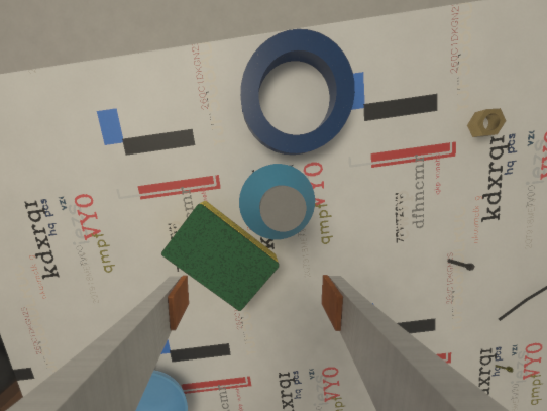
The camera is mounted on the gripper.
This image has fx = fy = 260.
Query: The bottle: how far above or below the gripper axis, as the wrist camera sees it?
Result: up by 3.6 centimetres
Query: How far should the end effector advance along its axis to be level with the sponge?
Result: around 14.7 centimetres
Query: How close are the fingertips to the bowl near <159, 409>, distance-wise?
Result: around 33.5 centimetres
Query: I'm aiming for the bolt near <508, 368>: left or right from here?
Result: right
Query: Does the TCP fall short of the bolt near <461, 264> after 12 centimetres along its heading?
Result: yes
Query: Is the bolt near <508, 368> higher or lower than the gripper's aim point in the wrist camera, and by what distance?
Result: down by 19.2 centimetres
Query: Tell me how to nudge the arm so it's aiming right at the nut.
Result: right by 25.2 centimetres, up by 10.7 centimetres
